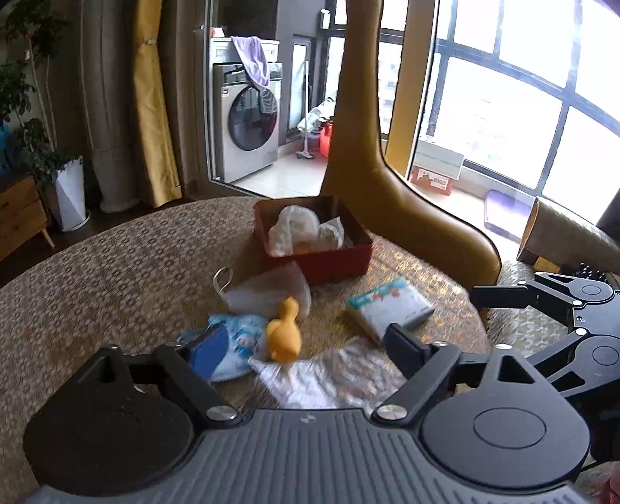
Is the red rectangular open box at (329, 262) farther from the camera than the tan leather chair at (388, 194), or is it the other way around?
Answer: the tan leather chair
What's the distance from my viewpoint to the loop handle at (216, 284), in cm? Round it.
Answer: 46cm
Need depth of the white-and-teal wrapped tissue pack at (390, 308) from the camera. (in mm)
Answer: 414mm
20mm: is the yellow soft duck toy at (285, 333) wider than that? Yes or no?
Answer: yes
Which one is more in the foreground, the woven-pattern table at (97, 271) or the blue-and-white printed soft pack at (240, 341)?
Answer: the blue-and-white printed soft pack
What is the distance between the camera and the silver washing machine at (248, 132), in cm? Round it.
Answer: 183cm
